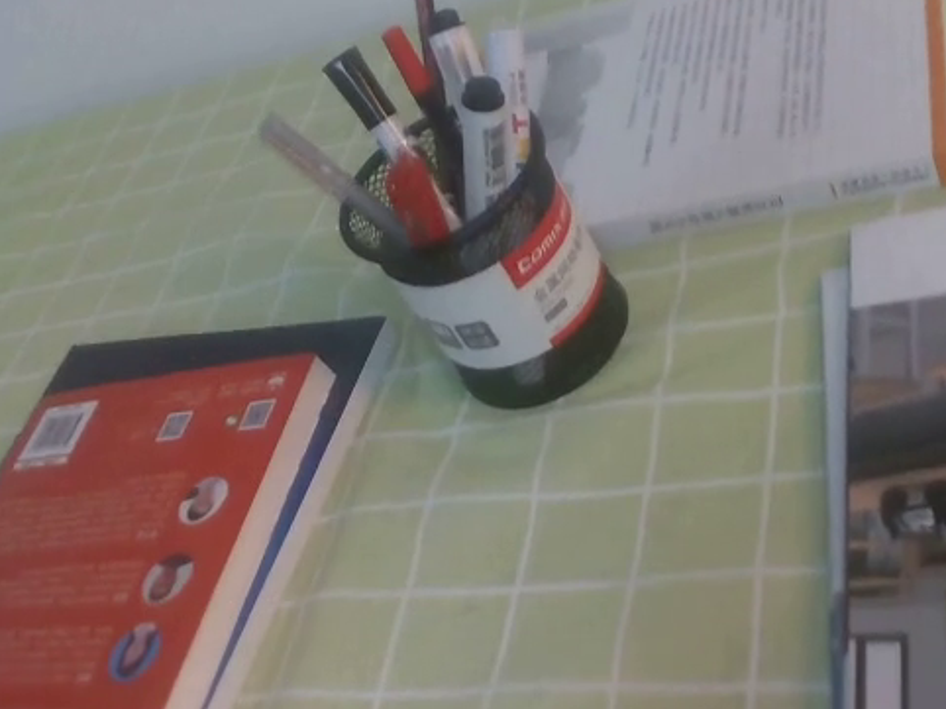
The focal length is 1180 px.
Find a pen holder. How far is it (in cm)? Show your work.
Location: (517, 297)
Edges: (419, 318), (587, 233)
Span in the image = √((587 − 419)² + (318 − 233)²) = 188 px
Real span ≈ 7.7 cm
Depth = focal length × real span ÷ span in the image = 1180 × 7.7 ÷ 188 = 48.3 cm
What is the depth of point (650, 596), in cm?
41.8
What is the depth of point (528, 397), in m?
0.502
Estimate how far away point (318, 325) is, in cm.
59.1
